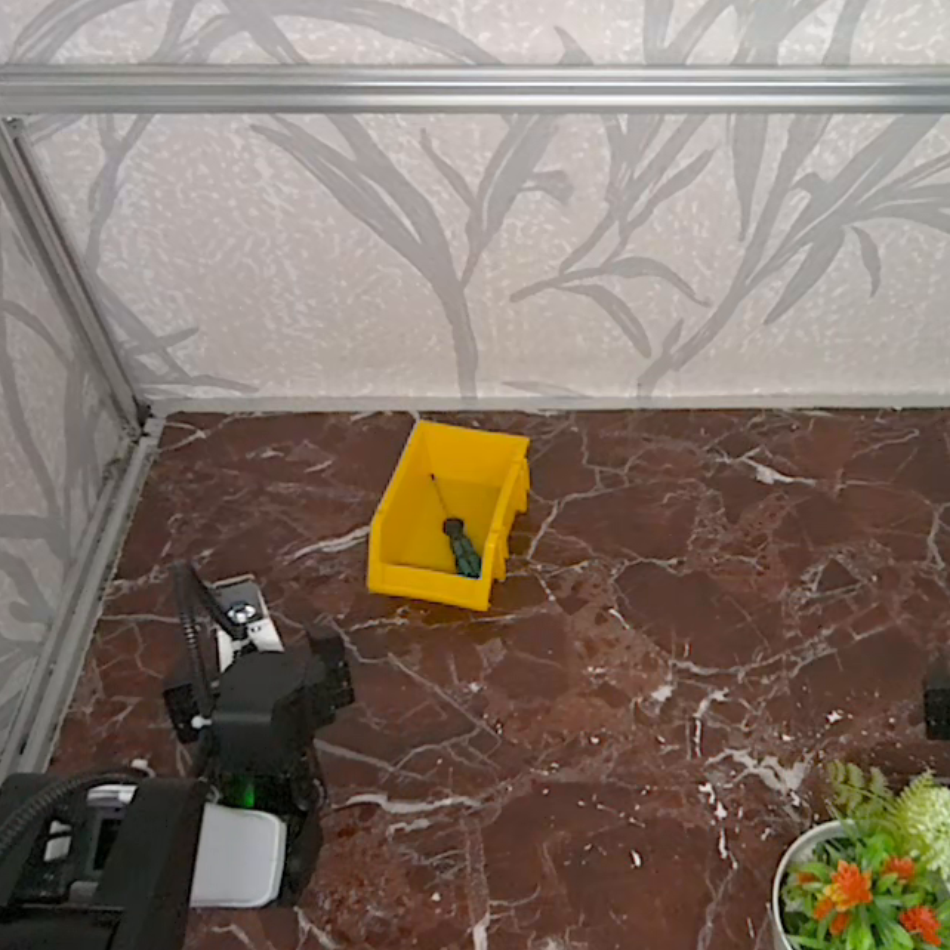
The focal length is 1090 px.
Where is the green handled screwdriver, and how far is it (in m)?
(466, 557), 1.069 m
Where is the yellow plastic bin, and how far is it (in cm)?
(441, 474), 116.9 cm
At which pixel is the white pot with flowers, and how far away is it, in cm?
(866, 903), 69.0 cm
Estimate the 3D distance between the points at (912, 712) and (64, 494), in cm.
88.8
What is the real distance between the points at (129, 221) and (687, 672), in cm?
70.8
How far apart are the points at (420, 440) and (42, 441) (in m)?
0.38
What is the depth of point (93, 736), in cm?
98.2
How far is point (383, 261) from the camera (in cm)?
113.4
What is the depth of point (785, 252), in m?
1.14
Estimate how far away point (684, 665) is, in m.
1.03
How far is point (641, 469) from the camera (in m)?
1.18
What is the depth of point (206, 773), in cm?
74.2
